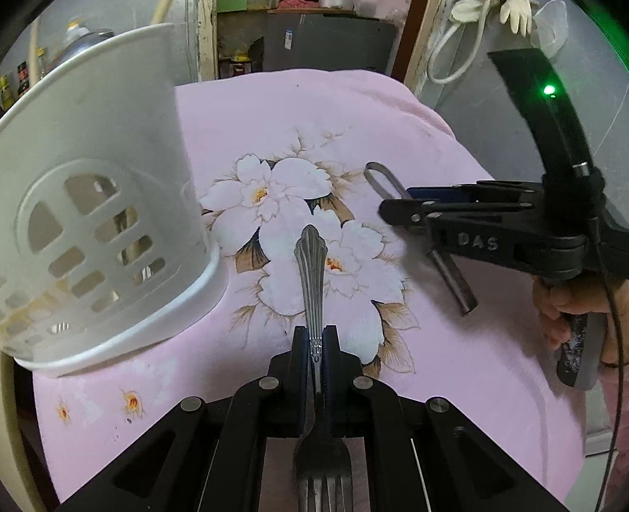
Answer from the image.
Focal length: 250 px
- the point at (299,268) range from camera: 14.4 cm
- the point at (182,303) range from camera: 10.7 cm
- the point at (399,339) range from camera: 13.0 cm
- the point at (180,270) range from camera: 9.9 cm
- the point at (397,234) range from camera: 17.5 cm
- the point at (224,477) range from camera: 3.6 cm
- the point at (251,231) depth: 15.7 cm
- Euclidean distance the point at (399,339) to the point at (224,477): 11.6 cm
